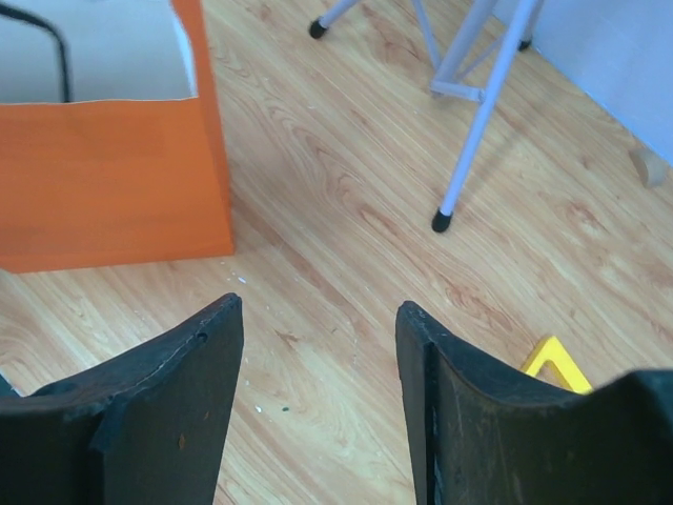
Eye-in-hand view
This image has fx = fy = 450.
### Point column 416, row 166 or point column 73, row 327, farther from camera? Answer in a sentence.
My answer is point column 416, row 166.

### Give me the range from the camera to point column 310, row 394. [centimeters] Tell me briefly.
Roughly 43.5 cm from the viewpoint.

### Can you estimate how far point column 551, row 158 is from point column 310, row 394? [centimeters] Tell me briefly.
Estimated: 40.4 cm.

